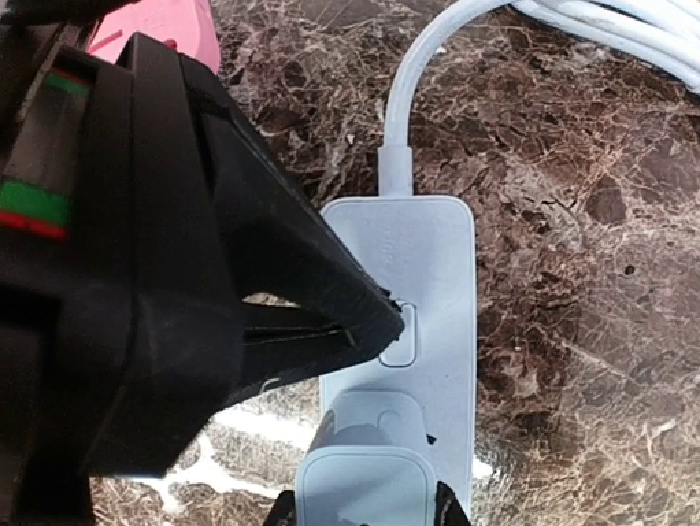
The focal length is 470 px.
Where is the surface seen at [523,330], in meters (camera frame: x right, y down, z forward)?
(0.058, 0.023, 0.149)

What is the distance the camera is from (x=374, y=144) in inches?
6.11

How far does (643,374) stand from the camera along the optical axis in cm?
14.3

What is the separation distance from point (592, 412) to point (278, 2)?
0.191m

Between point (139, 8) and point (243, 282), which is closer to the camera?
point (243, 282)

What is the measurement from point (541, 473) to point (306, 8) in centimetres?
19.2

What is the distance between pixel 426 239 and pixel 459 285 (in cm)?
1.5

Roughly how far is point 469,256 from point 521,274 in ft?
0.116

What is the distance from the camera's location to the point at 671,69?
0.401 feet

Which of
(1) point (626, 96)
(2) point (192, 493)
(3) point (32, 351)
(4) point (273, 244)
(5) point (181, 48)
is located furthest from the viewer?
(2) point (192, 493)

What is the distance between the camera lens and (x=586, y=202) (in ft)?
0.478

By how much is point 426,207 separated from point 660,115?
4.02 inches

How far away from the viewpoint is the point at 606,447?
14.5 centimetres

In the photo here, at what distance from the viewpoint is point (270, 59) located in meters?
0.160

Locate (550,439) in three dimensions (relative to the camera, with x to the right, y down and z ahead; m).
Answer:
(0.071, 0.062, 0.148)

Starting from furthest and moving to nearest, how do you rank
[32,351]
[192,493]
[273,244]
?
[192,493], [273,244], [32,351]

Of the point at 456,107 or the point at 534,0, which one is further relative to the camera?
the point at 456,107

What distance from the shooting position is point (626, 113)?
14.2cm

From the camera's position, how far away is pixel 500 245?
0.150 metres

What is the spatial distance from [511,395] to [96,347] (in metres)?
0.149

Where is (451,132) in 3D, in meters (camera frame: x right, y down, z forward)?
(0.034, -0.044, 0.152)

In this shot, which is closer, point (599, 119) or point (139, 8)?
point (139, 8)

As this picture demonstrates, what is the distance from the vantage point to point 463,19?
0.126 m
